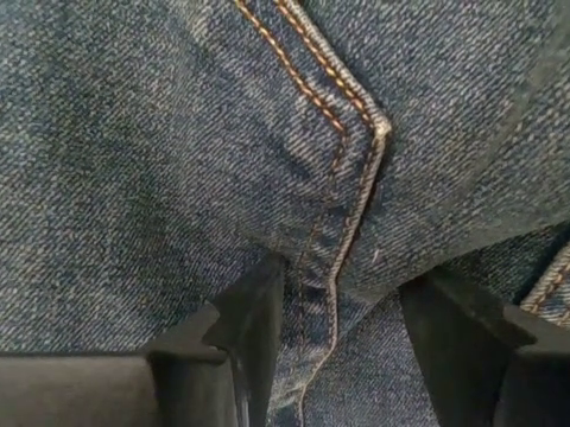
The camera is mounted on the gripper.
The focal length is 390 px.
For this image, determine the depth of the point at x=261, y=274. Answer in centimeters. No need to be exact.
Answer: 9cm.
For this image, determine the depth of the point at x=227, y=114. Answer in centimeters. No need to be exact.
Answer: 9cm.
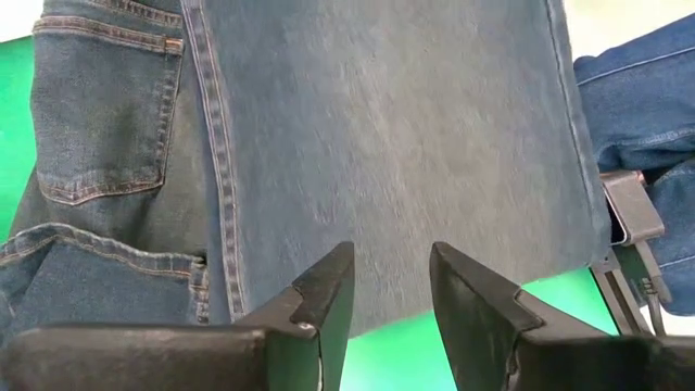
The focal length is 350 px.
For this image, determine the depth of the point at x=341, y=284. Answer in centimeters. No need to be exact.
Answer: 8cm.
For this image, determine the depth of the point at x=139, y=232. Answer in centimeters. No need to be exact.
Answer: 27cm.
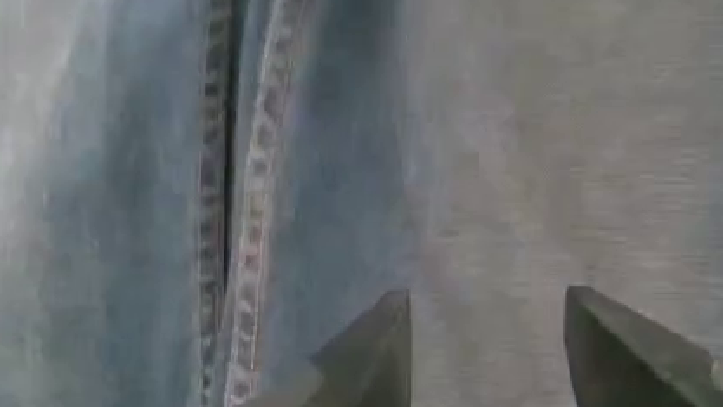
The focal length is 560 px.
For this image, determine the depth of the point at x=626, y=395. Answer in centimeters. No need to be exact.
Answer: 7cm.
For this image, determine the depth of the point at x=401, y=338. Answer in centimeters. No need to be exact.
Answer: 9cm.
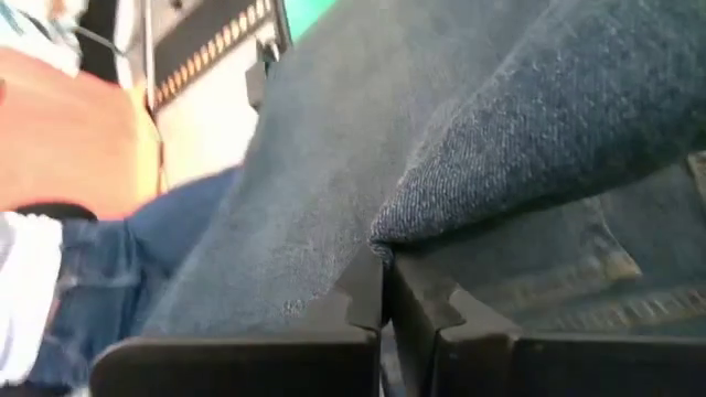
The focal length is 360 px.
For this image, determine the depth of the point at x=466, y=310. Answer in centimeters. No need to be exact.
Answer: 6cm.
For this image, determine the depth of the point at x=364, y=303. Answer in centimeters. No need to be exact.
Answer: 7cm.
